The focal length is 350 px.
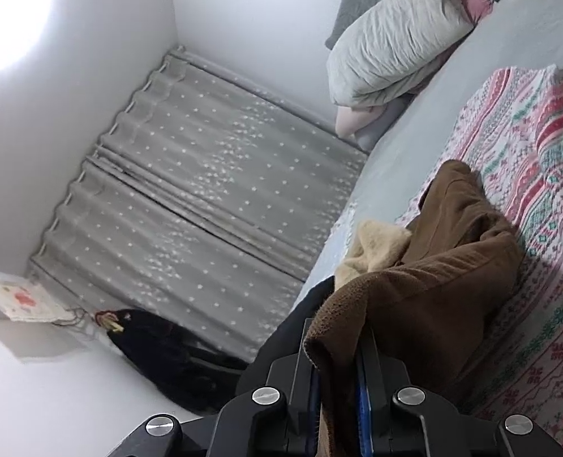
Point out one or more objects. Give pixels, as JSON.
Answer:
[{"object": "brown coat", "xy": [429, 294]}]

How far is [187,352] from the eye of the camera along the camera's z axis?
2338 mm

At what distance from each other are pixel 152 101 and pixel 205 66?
0.620 metres

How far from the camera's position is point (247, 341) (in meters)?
2.503

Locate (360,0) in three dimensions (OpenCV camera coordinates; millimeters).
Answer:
(413, -1382, 1744)

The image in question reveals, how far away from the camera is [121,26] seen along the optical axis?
2299 millimetres

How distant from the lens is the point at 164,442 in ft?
0.216

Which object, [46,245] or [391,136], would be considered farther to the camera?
[46,245]

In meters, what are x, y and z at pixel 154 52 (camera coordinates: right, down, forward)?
(-1.279, -1.665, 2.900)

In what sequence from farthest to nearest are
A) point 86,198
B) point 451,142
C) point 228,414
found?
point 86,198 → point 451,142 → point 228,414

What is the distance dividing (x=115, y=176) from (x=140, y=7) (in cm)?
146.5

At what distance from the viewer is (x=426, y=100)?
1273mm

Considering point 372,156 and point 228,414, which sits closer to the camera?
point 228,414

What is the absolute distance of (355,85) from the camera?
1.632 metres

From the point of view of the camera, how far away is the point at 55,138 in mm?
2345

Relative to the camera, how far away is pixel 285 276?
8.714ft

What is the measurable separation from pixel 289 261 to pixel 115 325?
1.491 metres

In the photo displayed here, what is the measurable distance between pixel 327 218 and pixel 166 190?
1360 mm
